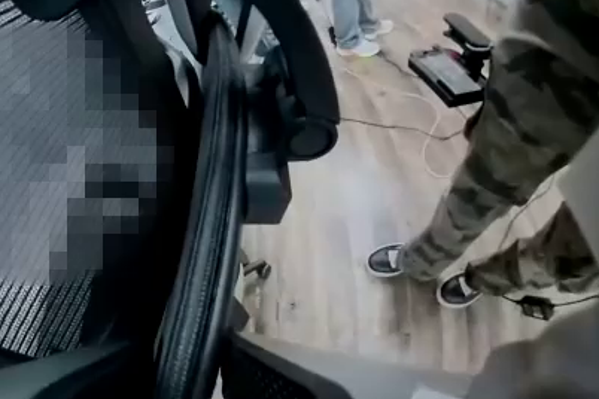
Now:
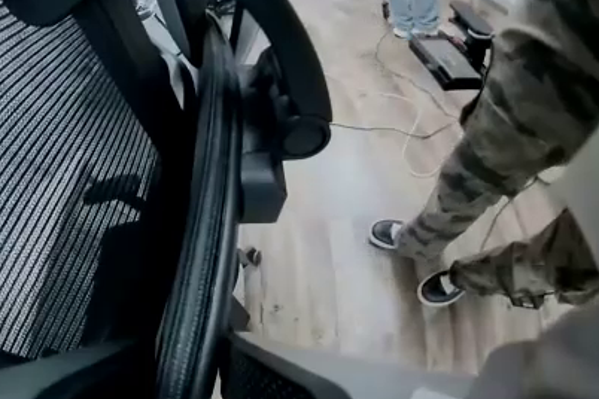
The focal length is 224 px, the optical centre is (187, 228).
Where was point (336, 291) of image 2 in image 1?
[353, 291]
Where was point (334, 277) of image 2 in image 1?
[352, 278]
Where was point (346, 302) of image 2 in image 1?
[364, 304]
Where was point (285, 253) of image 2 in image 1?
[303, 254]
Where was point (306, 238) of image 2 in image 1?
[323, 238]
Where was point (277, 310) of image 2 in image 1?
[294, 308]
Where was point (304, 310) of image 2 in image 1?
[321, 311]
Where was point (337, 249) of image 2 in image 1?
[355, 249]
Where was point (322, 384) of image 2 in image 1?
on the gripper
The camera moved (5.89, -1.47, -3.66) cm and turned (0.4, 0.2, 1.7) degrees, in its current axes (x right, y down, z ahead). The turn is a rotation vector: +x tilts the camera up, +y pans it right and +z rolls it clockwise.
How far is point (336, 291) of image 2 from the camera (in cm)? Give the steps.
Same point in image 1: (353, 291)
Lens distortion: too large to triangulate
Depth ≈ 73.7 cm
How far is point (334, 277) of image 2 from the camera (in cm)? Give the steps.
Same point in image 1: (352, 278)
Lens distortion: too large to triangulate
Depth ≈ 75.8 cm
